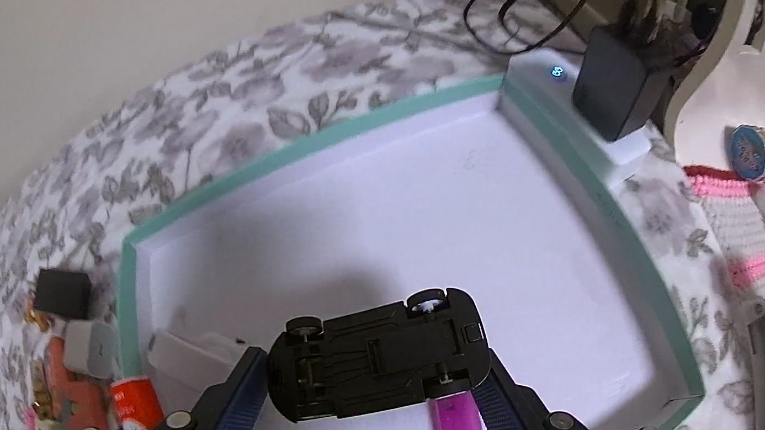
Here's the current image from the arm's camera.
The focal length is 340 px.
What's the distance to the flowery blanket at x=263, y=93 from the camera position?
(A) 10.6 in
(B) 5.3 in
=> A
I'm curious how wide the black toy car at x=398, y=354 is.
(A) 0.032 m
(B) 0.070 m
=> A
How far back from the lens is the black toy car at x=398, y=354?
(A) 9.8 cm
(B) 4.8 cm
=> A
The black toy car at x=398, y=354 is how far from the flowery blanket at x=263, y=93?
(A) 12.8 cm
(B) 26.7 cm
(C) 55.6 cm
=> B
